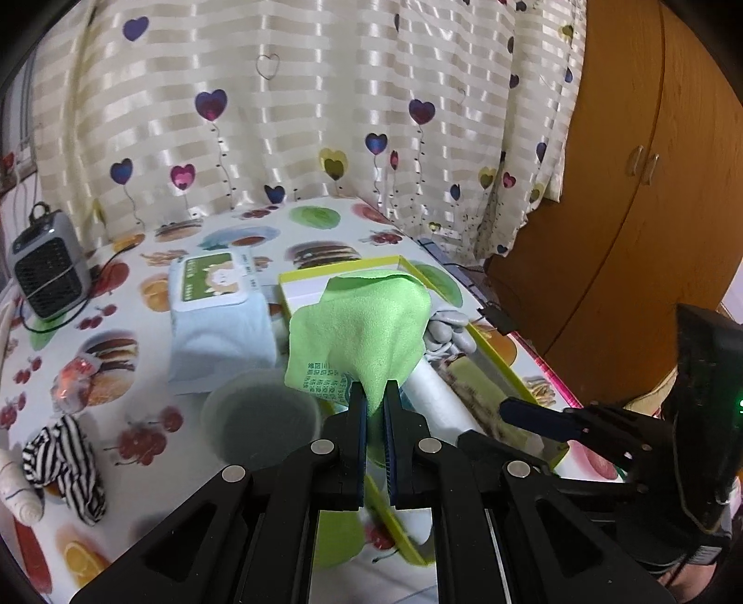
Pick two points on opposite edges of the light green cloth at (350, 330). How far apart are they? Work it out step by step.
True size ≈ 6.4 cm
Endpoints: (295, 313), (422, 354)
Apparent size = sqrt((422 - 295)^2 + (354 - 313)^2) = 133 px
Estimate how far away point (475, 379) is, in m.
0.212
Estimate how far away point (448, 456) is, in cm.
7.2
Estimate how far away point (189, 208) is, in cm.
43.0
